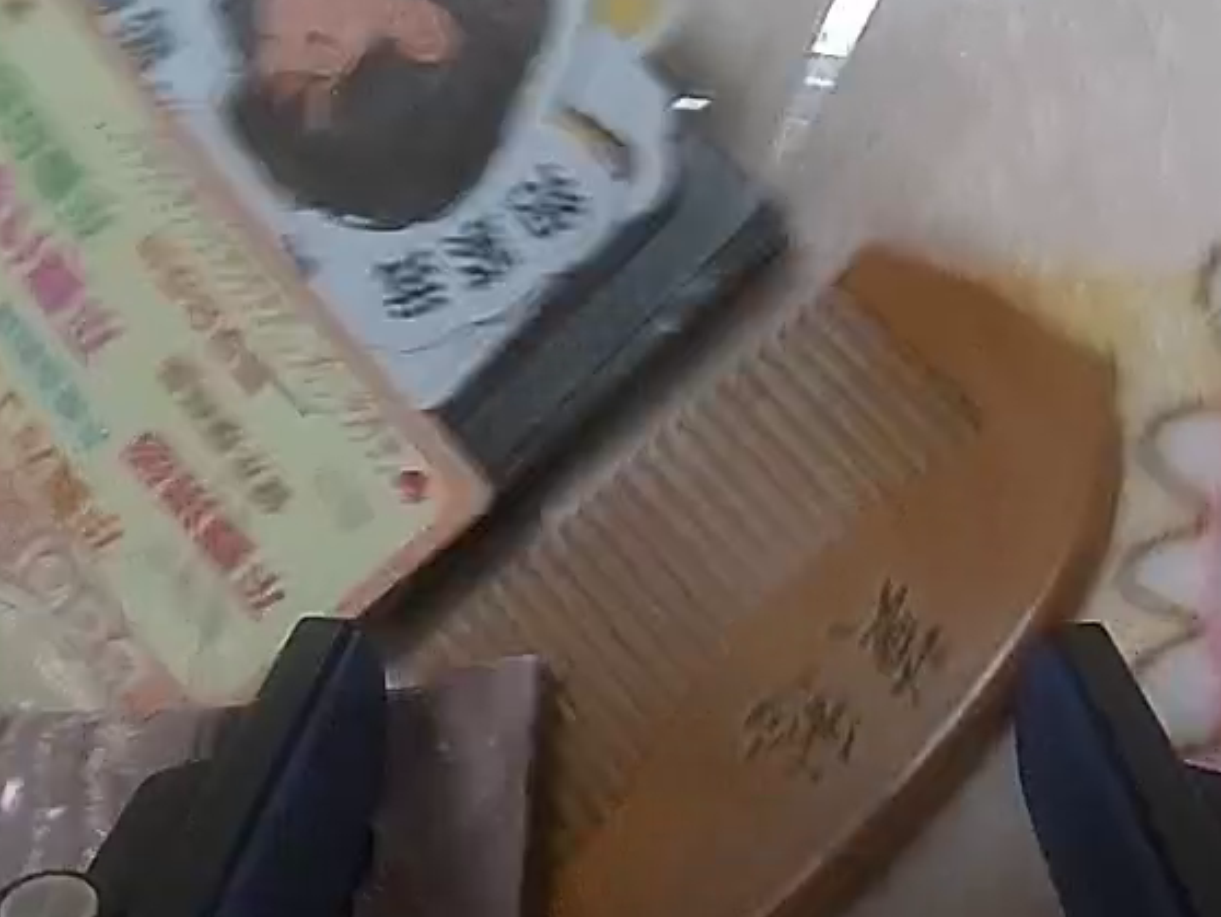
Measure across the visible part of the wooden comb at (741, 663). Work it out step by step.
True size ≈ 4.8 cm
Edges: (575, 486), (905, 837)
Size in the image = √((905 - 575)² + (837 - 486)²) = 482 px
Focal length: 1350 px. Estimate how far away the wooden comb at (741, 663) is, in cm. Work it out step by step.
Depth = focal length · true size / size in the image = 1350 · 4.8 / 482 = 13.4 cm
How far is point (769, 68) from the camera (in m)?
0.146
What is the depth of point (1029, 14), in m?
0.143
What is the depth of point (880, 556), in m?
0.127
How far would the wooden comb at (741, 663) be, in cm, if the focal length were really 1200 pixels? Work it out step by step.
Depth = focal length · true size / size in the image = 1200 · 4.8 / 482 = 12.0 cm
